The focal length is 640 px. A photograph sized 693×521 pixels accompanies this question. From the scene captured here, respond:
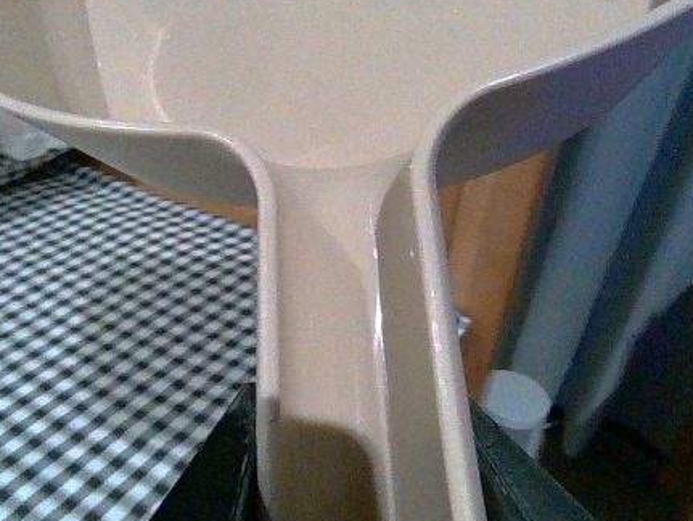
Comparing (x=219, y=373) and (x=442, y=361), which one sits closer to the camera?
(x=442, y=361)

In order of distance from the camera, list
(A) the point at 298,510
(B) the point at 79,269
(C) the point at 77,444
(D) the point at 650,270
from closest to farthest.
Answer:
(A) the point at 298,510 < (C) the point at 77,444 < (B) the point at 79,269 < (D) the point at 650,270

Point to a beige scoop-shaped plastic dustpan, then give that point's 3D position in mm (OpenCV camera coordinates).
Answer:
[360,21], at (4, -72, 196)

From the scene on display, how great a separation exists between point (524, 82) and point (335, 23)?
11.2 cm

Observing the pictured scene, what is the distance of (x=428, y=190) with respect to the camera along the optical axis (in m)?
0.10

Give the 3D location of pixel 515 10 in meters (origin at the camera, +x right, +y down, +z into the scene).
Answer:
(0.047, -0.070, 0.186)

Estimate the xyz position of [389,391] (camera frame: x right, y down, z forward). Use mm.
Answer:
(6, 20, 96)

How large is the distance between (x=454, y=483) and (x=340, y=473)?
21mm

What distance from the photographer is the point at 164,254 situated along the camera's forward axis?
624 mm

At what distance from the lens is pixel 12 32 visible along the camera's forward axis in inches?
7.56

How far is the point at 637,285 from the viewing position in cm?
96.6

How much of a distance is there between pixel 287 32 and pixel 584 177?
0.73m

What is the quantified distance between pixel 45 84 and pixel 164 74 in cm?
3.7

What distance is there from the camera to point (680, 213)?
885mm

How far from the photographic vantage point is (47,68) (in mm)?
197

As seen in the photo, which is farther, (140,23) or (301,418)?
(140,23)

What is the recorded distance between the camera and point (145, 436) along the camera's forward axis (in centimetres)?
42.6

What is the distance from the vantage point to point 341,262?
0.367 ft
